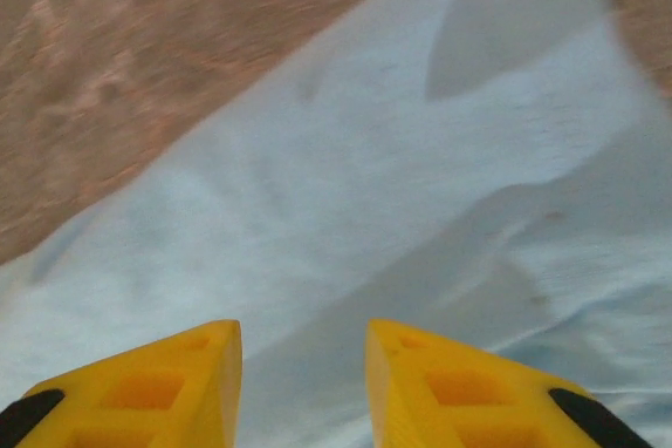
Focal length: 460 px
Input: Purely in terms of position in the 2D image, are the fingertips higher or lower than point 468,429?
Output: higher
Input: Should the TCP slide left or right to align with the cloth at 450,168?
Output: right
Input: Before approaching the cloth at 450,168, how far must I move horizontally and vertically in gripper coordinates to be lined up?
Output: right: 0.038m, up: 0.021m
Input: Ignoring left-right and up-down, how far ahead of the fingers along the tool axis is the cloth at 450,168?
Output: 0.038m
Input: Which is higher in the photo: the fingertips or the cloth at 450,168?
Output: the cloth at 450,168
